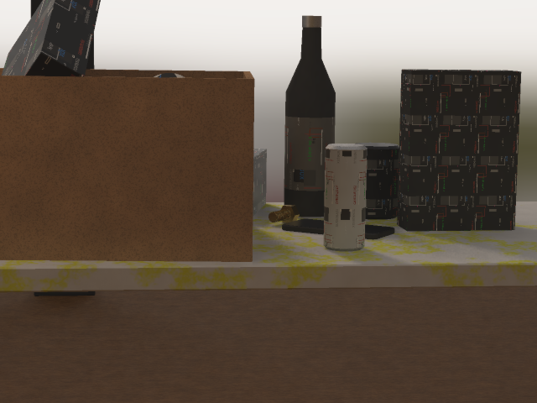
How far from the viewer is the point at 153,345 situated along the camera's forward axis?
4.291 metres

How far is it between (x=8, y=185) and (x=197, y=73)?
38.4cm

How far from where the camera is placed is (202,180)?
146.5 centimetres

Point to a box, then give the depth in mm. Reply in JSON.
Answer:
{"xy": [458, 149], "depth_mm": 1723}

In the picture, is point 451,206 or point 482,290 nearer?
point 451,206

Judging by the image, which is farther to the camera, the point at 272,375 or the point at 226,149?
the point at 272,375

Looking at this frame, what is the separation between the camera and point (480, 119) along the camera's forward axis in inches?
67.80

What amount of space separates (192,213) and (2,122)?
248mm

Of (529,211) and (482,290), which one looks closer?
(529,211)

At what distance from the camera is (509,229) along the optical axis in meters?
1.750

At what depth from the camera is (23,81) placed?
4.732ft

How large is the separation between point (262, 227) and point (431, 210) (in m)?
0.241

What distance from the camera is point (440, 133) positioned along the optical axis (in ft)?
5.631

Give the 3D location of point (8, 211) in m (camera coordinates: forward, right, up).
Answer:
(1.463, -0.310, -0.013)

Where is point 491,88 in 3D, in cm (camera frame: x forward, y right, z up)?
(171.8, 31.2, 15.8)

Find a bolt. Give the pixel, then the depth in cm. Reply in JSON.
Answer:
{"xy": [284, 214], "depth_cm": 177.3}

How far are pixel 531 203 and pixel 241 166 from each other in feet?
2.436

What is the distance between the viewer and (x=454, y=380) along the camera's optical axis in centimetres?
390.2

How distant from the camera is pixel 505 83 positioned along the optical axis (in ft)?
5.644
